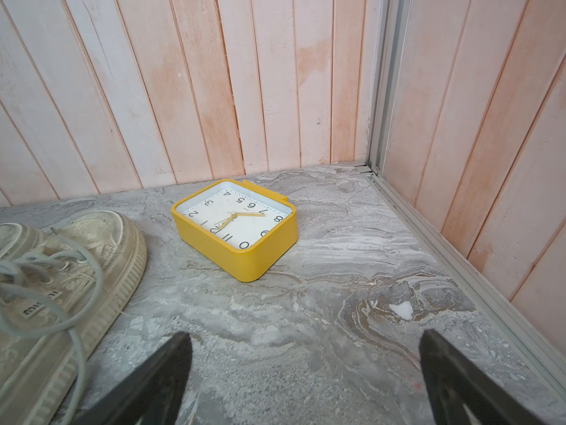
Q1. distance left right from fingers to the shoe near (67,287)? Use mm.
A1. It's 206 mm left.

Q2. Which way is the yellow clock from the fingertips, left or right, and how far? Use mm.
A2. 88 mm left, more or less.

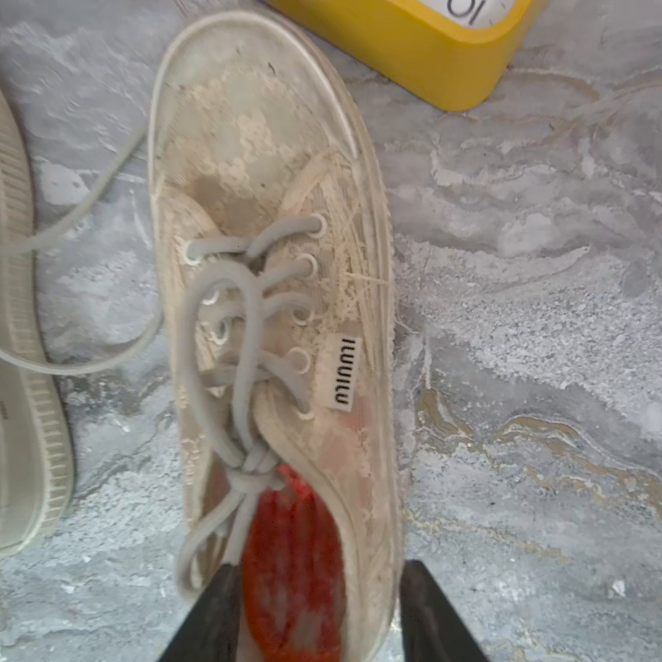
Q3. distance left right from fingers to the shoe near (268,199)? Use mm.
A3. It's 22 mm left.

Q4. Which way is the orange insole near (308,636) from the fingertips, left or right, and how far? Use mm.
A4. 5 mm left, more or less.

